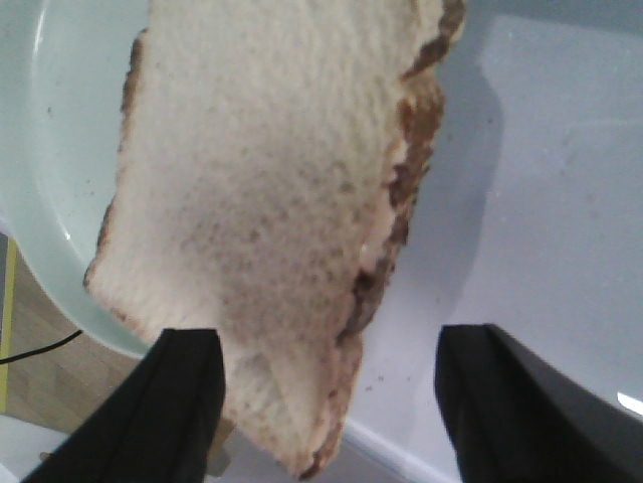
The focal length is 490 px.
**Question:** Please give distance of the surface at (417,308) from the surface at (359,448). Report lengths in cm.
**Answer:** 6.0 cm.

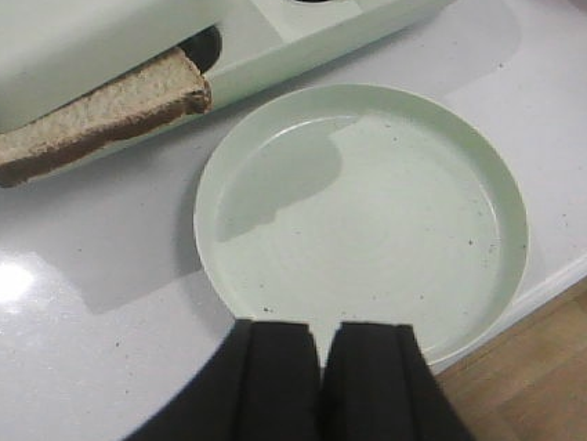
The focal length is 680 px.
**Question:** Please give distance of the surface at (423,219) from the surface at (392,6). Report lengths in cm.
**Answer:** 13.1 cm.

